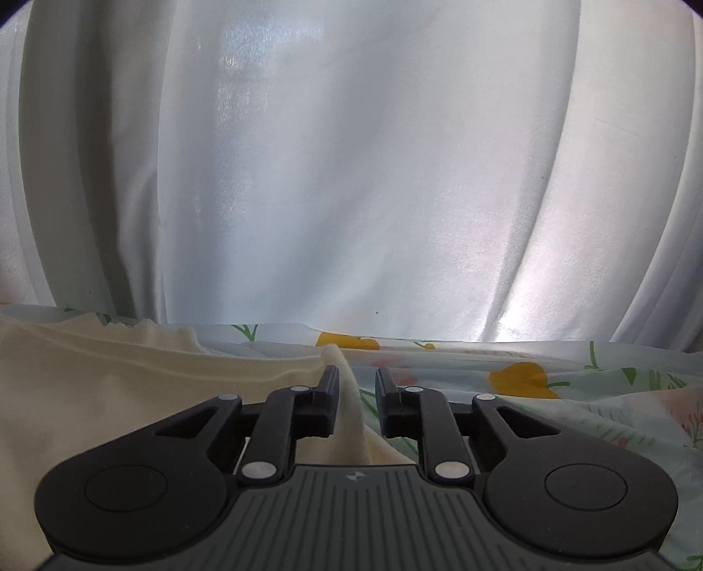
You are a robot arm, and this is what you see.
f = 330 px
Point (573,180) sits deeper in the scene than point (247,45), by 5.8 centimetres.
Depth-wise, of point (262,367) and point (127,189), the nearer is point (262,367).
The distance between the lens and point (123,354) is 16.9 centimetres.
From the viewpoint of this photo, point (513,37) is 16.3 centimetres away.
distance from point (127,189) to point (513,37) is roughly 32.8 centimetres
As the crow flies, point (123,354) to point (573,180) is 36.8 centimetres.
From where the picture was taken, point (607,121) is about 18.7 centimetres away.
